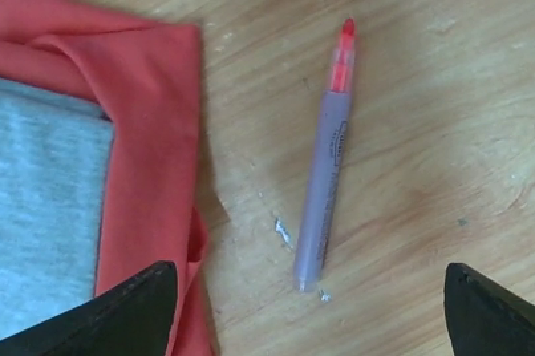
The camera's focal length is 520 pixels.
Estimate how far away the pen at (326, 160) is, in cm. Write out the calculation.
Real span: about 10.5 cm
Edges: (304, 291), (350, 19)
Span in pixels = sqrt((350 - 304)^2 + (291 - 19)^2) = 276 px
Depth = focal length * real span / span in pixels = 520 * 10.5 / 276 = 19.8 cm
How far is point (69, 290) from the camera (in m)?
0.193
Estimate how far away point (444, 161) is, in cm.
19.8
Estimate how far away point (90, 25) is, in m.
0.191
